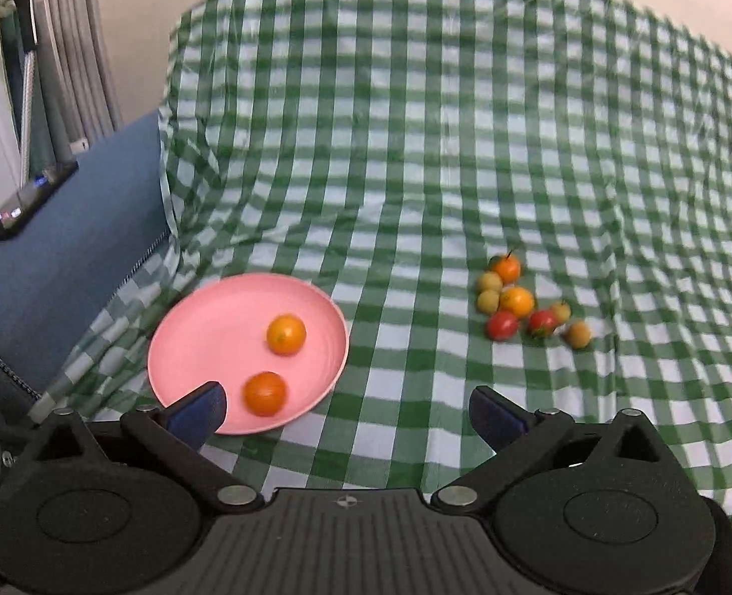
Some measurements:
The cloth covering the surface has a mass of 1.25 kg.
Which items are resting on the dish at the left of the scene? Two orange, round fruits are resting on the dish.
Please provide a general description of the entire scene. The scene shows a surface covered with a patterned cloth, on which there is a dish and a group of small, round, fruit-like items. Dark gripper parts occupy the lower edge of the view, and a blue padded surface is visible at the left.
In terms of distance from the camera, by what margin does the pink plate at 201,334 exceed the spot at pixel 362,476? about 3.7 inches
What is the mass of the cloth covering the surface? The mass of the cloth is 1.25 kg.
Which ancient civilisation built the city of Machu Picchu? Machu Picchu was built by the Inca civilisation.
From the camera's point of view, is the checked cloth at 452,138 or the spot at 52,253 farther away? the checked cloth
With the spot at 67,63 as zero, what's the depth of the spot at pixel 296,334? about -8.6 inches
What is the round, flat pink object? The round, flat pink object is a plate.
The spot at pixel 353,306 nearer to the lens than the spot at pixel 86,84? yep
